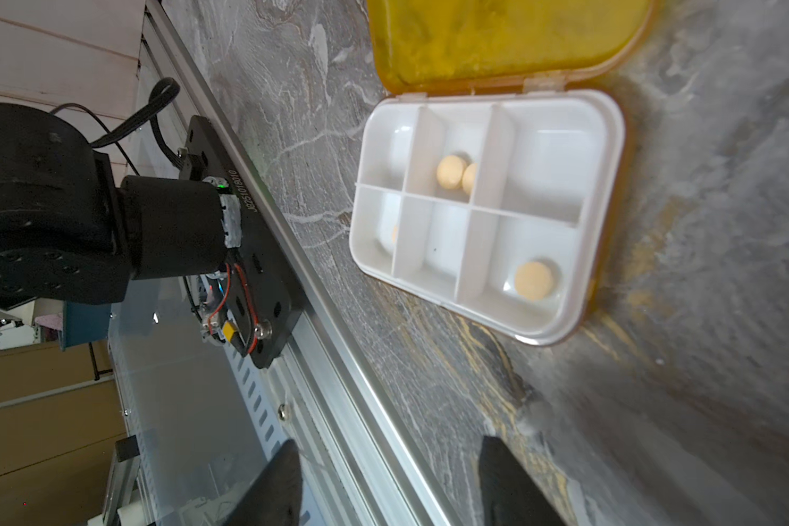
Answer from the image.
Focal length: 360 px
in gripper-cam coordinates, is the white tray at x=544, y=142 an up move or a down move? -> up
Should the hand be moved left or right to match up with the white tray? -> right
